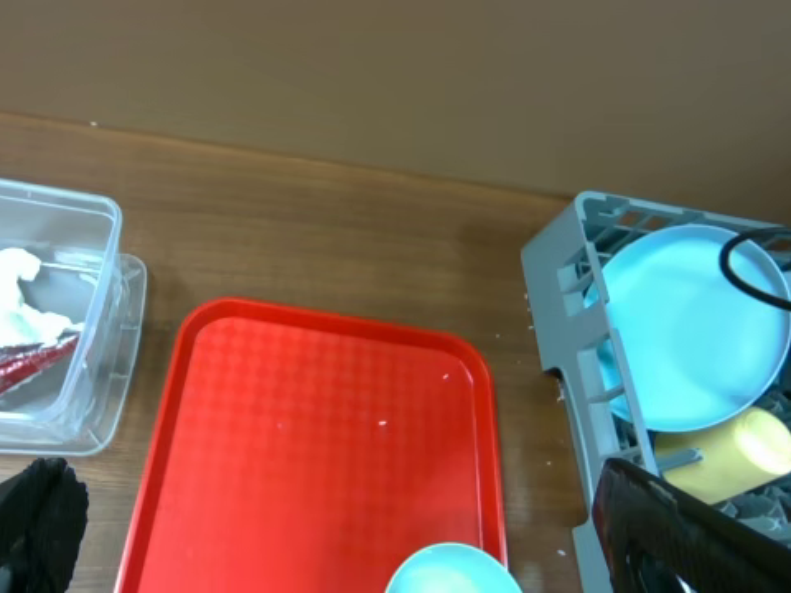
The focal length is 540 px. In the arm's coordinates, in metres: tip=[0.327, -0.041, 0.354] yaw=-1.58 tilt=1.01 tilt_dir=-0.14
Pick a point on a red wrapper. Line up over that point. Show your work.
Red wrapper: at (0, 368)
Spot straight below the gripper: (238, 585)
Error right in the picture ≈ -0.190 m
Error up in the picture ≈ 0.134 m
Picture right, in the arm's axes = (cos(yaw), sin(yaw)) = (cos(-1.58), sin(-1.58)) = (-0.009, -1.000)
Picture up, in the arm's axes = (-sin(yaw), cos(yaw)) = (1.000, -0.009)
Move = error right * picture right + error up * picture up = -0.190 * (-0.009, -1.000) + 0.134 * (1.000, -0.009) = (0.136, 0.189) m
Target = tip + move = (0.327, -0.041) + (0.136, 0.189) = (0.463, 0.148) m
Distance to move = sqrt(0.136^2 + 0.189^2) = 0.233 m
Already lined up (within 0.02 m)? 0.233 >= 0.02, so no
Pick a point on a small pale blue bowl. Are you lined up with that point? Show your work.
Small pale blue bowl: at (450, 567)
Spot straight below the gripper: (238, 585)
Error right in the picture ≈ 0.162 m
Error up in the picture ≈ 0.014 m
Picture right, in the arm's axes = (cos(yaw), sin(yaw)) = (cos(-1.58), sin(-1.58)) = (-0.009, -1.000)
Picture up, in the arm's axes = (-sin(yaw), cos(yaw)) = (1.000, -0.009)
Move = error right * picture right + error up * picture up = 0.162 * (-0.009, -1.000) + 0.014 * (1.000, -0.009) = (0.013, -0.162) m
Target = tip + move = (0.327, -0.041) + (0.013, -0.162) = (0.340, -0.203) m
Distance to move = sqrt(0.013^2 + (-0.162)^2) = 0.163 m
Lined up (within 0.02 m)? 0.163 >= 0.02, so no
